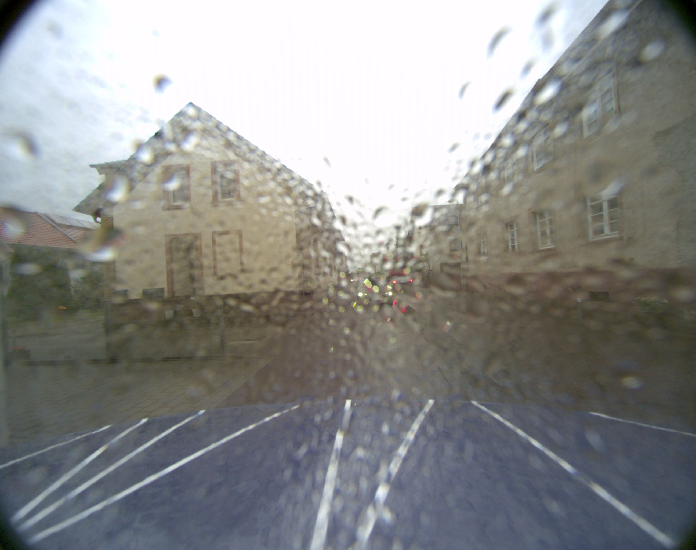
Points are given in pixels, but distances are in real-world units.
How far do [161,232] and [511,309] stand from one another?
48.4 feet

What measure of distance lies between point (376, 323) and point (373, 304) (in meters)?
3.16

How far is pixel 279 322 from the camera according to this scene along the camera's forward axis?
10145 mm

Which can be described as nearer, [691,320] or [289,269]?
[691,320]

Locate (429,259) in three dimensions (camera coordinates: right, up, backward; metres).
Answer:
(8.82, 1.98, -26.88)

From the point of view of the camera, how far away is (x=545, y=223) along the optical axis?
887 centimetres

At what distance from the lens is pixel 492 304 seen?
11.0 meters

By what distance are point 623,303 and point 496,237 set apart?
260 inches

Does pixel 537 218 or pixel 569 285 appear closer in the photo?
pixel 569 285

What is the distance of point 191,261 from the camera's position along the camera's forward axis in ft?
38.8

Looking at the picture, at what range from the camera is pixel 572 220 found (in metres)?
7.46

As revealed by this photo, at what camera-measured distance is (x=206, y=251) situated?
34.5 feet

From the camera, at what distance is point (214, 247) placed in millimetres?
10483

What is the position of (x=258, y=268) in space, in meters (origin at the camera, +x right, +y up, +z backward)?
(-3.88, 0.41, -10.41)

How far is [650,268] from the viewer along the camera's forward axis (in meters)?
5.44

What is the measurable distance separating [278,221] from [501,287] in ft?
35.4

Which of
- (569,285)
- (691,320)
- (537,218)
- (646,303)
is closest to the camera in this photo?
(691,320)

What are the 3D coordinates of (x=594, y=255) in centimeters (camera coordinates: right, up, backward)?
(680, 61, -677)

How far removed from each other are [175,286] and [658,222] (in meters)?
15.6

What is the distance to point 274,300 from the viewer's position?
10.3 metres

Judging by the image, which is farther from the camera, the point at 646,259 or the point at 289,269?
the point at 289,269

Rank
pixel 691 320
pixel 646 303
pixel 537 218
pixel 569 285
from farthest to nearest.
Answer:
pixel 537 218 > pixel 569 285 > pixel 646 303 > pixel 691 320

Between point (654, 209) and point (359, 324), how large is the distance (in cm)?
764
